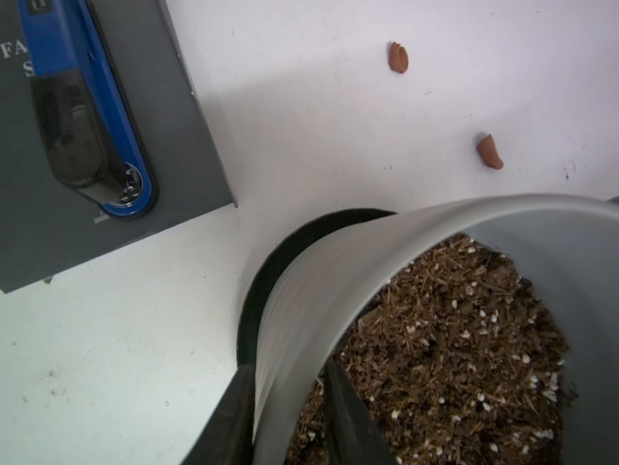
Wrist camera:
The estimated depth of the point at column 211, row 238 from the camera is 9.1 in.
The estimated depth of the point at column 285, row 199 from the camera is 9.6 in.
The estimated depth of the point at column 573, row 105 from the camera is 12.1 in.
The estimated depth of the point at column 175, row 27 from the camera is 8.9 in.
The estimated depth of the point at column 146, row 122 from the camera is 7.3 in.
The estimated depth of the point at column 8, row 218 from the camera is 6.5 in.
